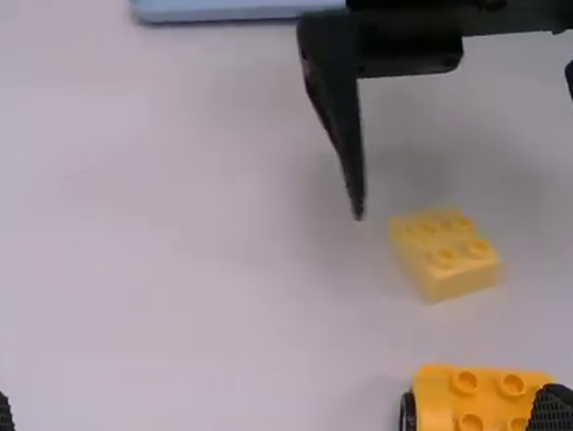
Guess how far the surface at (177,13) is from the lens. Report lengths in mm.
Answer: roughly 442 millimeters
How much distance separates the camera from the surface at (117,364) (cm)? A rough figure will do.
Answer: roughly 23 centimeters
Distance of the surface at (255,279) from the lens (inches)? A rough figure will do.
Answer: roughly 10 inches
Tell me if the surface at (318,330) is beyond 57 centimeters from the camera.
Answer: no
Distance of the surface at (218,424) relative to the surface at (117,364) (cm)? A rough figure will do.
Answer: roughly 6 centimeters
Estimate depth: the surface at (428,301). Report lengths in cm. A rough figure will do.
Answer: roughly 25 centimeters
